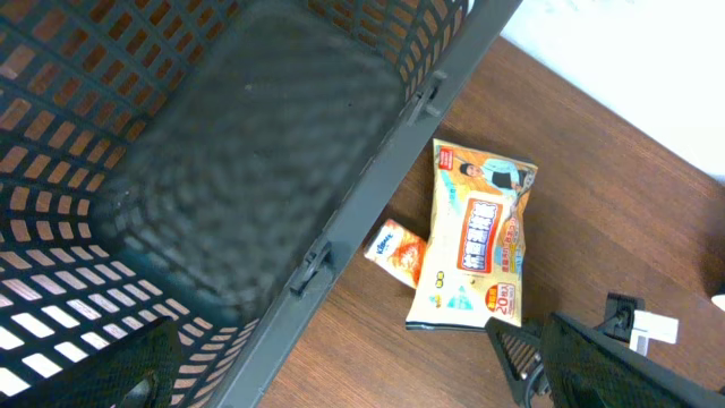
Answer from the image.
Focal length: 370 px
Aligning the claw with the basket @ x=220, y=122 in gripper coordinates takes 0.169 meters left and 0.032 meters down.
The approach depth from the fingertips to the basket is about 0.361 meters.
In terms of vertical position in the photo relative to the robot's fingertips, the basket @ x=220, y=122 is further up.
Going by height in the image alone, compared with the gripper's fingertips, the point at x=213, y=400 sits lower.
